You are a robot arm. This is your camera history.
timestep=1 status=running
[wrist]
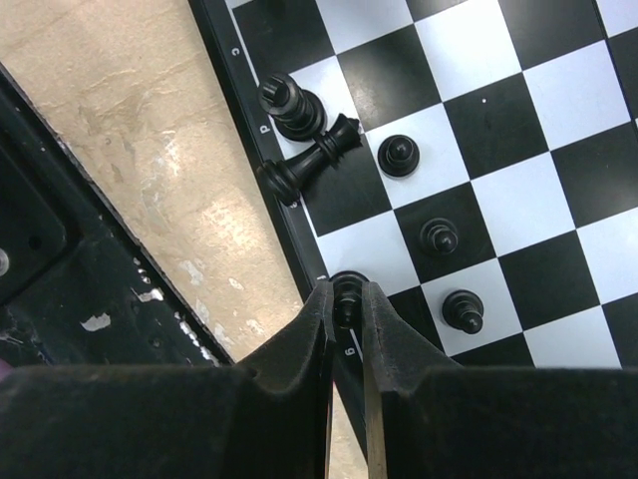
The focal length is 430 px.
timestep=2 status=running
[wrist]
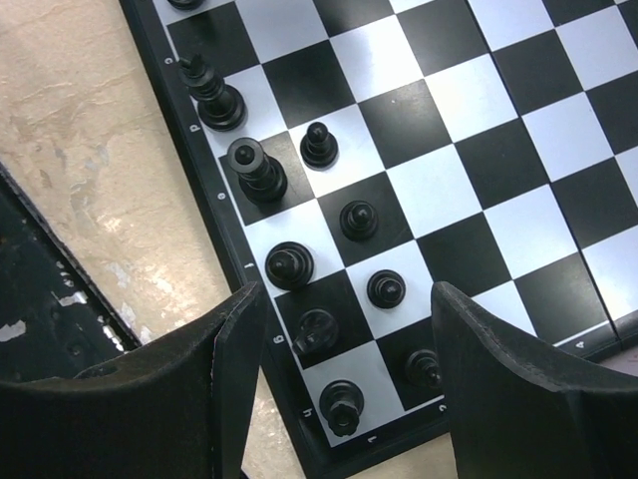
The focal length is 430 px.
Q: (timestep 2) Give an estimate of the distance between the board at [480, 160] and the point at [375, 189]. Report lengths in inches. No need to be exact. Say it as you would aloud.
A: Two inches.
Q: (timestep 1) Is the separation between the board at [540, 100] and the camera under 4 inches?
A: No.
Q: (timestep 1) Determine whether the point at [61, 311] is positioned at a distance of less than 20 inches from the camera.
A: Yes.
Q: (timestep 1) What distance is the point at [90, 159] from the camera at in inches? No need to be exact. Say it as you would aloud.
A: Eight inches.
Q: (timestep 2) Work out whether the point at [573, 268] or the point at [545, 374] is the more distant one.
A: The point at [573, 268].
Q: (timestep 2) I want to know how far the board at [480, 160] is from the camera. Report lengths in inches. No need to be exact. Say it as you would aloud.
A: Seven inches.
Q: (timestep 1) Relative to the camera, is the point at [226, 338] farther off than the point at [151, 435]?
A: Yes.
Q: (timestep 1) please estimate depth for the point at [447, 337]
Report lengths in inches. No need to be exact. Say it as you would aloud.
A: Seven inches.
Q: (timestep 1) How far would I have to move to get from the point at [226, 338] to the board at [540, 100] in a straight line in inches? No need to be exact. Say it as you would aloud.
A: Six inches.
